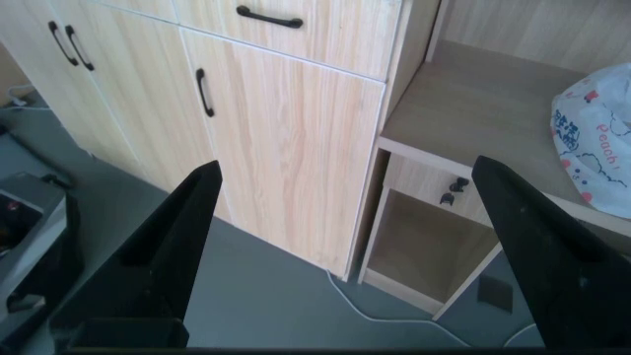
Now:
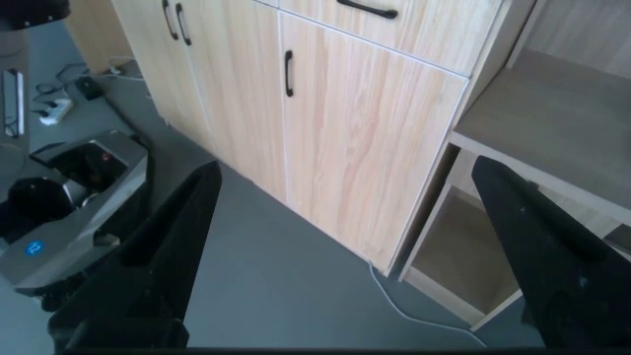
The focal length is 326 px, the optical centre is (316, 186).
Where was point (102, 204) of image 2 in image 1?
[15, 261]
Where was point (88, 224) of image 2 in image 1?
[1, 287]
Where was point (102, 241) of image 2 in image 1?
[19, 305]
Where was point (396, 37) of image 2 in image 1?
[306, 47]
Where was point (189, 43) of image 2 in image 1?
[92, 68]
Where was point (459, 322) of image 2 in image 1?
[422, 314]
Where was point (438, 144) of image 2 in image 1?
[368, 150]
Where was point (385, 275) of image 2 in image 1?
[344, 280]
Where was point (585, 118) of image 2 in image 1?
[503, 106]
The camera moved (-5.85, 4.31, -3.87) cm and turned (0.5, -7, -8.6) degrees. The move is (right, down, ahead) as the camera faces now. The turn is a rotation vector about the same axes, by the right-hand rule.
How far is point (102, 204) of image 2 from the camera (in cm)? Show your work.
Same point in image 1: (15, 261)
Lens distortion: small
Corrected for the turn = (15, 261) rotated by (-0.5, 7, 8.6) degrees = (74, 218)
Disparity in x = 74 − 102 = -28 px
Pixels from centre = 74 − 316 = -242 px
Depth = (focal length × move right − pixels from centre × move ahead) ÷ disparity = (326 × (-5.85) − (-242) × (-3.87)) ÷ (-28) = (-1907.1 − 936.54) ÷ (-28) = -2843.64 ÷ (-28) = 101.6 cm
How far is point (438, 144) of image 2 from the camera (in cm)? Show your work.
Same point in image 1: (368, 150)
Lens distortion: small
Corrected for the turn = (368, 150) rotated by (-0.5, 7, 8.6) degrees = (414, 163)
Disparity in x = 414 − 438 = -24 px
Pixels from centre = 414 − 316 = 98 px
Depth = (focal length × move right − pixels from centre × move ahead) ÷ disparity = (326 × (-5.85) − 98 × (-3.87)) ÷ (-24) = (-1907.1 − (-379.26)) ÷ (-24) = -1527.84 ÷ (-24) = 63.7 cm
